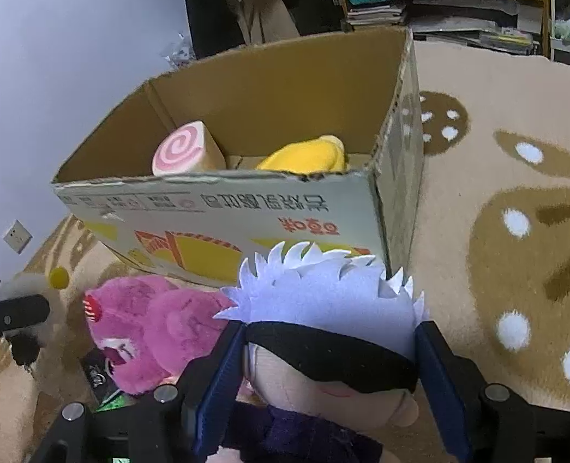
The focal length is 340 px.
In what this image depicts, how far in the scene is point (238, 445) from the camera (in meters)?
0.091

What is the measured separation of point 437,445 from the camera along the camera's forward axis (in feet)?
0.412

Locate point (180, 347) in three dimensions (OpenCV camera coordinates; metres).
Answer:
(-0.055, 0.059, 0.160)

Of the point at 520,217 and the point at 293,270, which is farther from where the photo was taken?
the point at 520,217

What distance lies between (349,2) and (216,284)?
43.21 inches

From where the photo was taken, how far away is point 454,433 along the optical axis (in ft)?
0.207

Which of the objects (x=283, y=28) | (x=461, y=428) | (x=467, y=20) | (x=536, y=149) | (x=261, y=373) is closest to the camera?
(x=461, y=428)

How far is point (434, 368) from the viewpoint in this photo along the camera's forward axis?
8.4 centimetres

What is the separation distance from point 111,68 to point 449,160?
3.925 ft

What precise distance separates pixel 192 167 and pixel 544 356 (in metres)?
0.264

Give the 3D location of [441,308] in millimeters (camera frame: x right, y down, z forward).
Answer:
(87, 44, 171)

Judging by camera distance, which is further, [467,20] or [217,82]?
[467,20]

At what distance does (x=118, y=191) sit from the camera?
0.535ft

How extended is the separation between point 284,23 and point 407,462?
1.234 meters

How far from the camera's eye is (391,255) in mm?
139

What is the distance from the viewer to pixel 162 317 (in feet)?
0.554

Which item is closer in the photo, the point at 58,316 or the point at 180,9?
the point at 58,316

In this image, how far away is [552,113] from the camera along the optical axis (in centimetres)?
24.1

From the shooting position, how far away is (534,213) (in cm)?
18.3

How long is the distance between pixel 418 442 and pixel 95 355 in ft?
0.695

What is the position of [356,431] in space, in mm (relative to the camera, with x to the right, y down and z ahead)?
(22, 68, 97)

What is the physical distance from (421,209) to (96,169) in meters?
0.260

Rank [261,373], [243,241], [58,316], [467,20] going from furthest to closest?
[467,20], [58,316], [243,241], [261,373]
